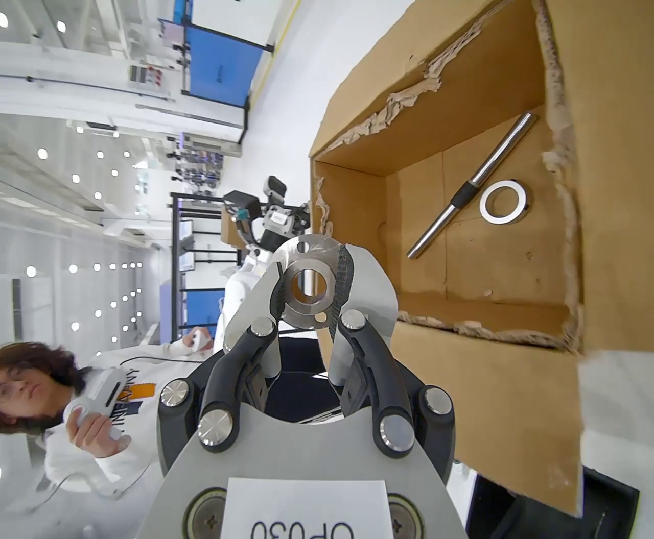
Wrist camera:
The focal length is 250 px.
Operator: I'd like the distance from the camera to the surface at (528,289).
Robot: 10.2 inches
Operator: how far is the surface at (267,237) from the surface at (528,289) in real life
Robot: 16.5 inches
Operator: Where along the depth axis is the surface at (380,168), counting from the camera?
Robot: 16.1 inches
Operator: At what distance from the camera does the rod seen at (472,185) appear?
Robot: 11.9 inches
Operator: Depth-wise, the surface at (278,22) or the surface at (443,29): which comes first?
Robot: The surface at (443,29)
Operator: Which has the larger distance to the camera, the surface at (267,237) or the surface at (536,222)?
Robot: The surface at (267,237)
Operator: camera to the surface at (563,266) distance pls
Robot: 9.1 inches
